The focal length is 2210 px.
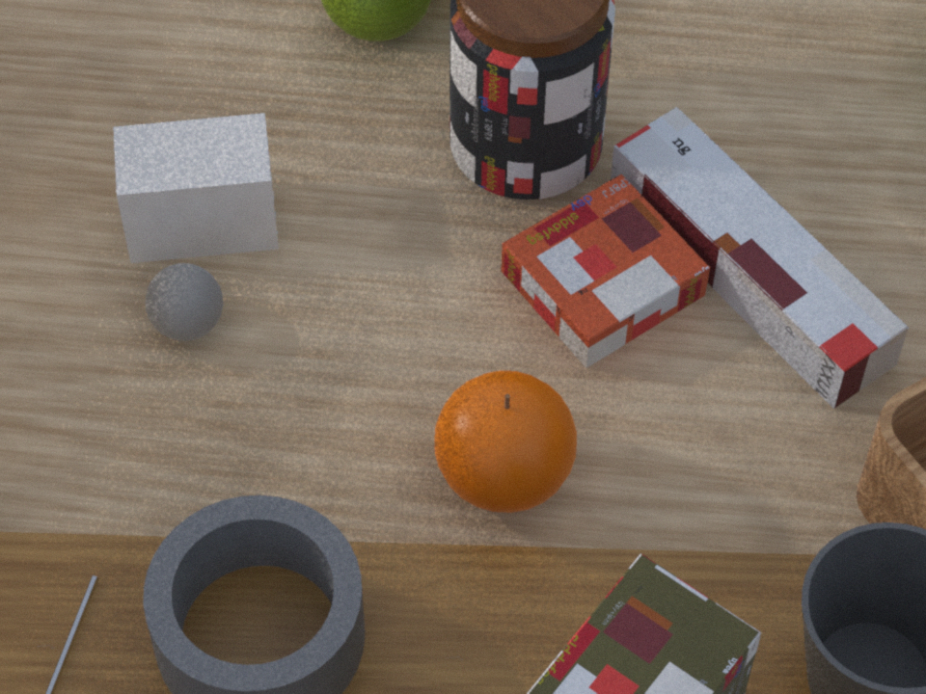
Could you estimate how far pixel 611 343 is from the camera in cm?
115.4

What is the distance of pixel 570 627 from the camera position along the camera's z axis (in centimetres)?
107.5

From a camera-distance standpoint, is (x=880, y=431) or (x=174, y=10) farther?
(x=174, y=10)

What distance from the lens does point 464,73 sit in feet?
3.772

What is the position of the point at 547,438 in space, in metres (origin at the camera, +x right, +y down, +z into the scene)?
(0.041, 0.044, 1.067)

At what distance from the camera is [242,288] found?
1.184 meters

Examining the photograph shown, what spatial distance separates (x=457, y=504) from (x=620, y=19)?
0.338m

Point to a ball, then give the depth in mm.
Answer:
(183, 302), 1135 mm

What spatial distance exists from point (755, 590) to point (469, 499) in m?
0.148

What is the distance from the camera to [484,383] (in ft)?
3.545

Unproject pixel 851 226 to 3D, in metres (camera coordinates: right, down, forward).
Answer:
(0.213, -0.066, 1.209)

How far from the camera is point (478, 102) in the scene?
3.793 ft

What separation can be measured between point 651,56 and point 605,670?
486 mm

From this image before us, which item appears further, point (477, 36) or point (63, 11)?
point (63, 11)

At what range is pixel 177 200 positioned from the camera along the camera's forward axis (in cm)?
115.2

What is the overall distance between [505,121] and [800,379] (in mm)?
205

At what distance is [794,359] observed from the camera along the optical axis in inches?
45.31

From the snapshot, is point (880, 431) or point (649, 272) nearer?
point (880, 431)
